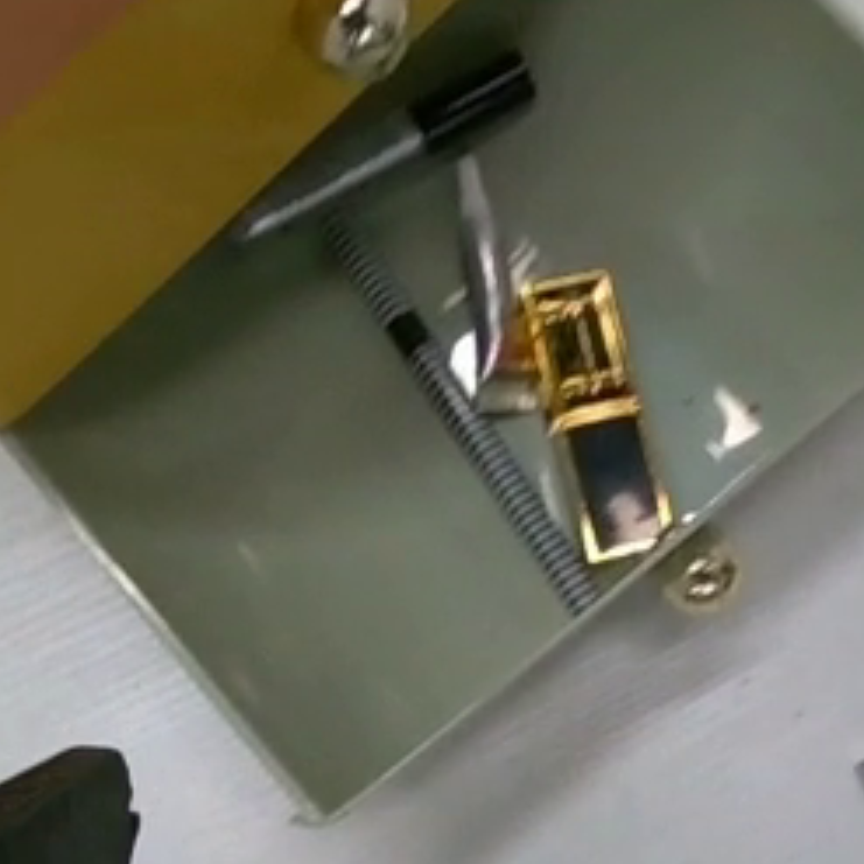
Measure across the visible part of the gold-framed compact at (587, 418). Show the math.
Real size ≈ 2.4 cm
Edges: (547, 429), (639, 405)
Size in the image = √((639 − 547)² + (429 − 405)²) = 95 px
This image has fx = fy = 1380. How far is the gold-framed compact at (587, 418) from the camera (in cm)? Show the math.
Depth = focal length × real size / size in the image = 1380 × 2.4 / 95 = 34.9 cm
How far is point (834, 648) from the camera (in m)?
0.39
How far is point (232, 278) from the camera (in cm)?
37.0
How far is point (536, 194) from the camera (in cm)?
38.3
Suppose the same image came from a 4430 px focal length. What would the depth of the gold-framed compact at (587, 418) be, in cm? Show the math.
Depth = focal length × real size / size in the image = 4430 × 2.4 / 95 = 111.9 cm
